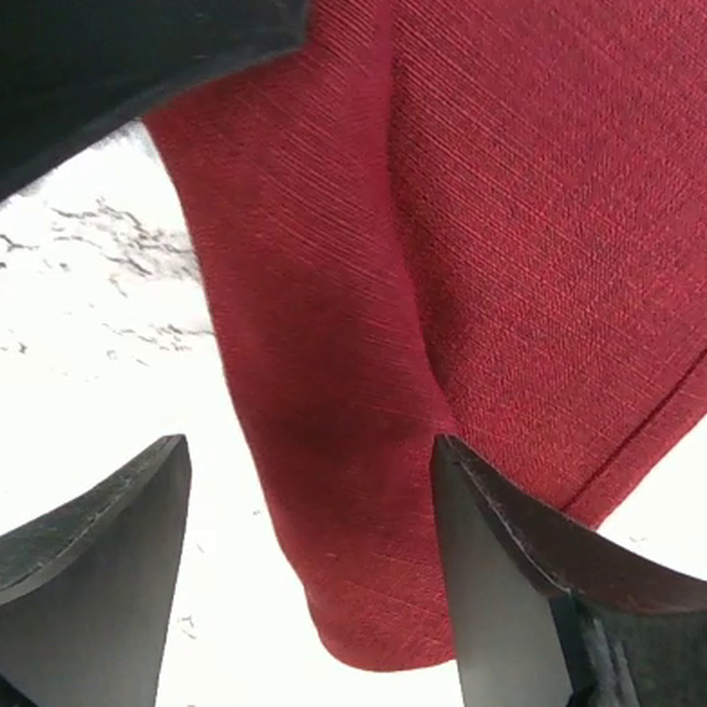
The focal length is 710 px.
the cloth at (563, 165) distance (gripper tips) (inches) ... 3.4
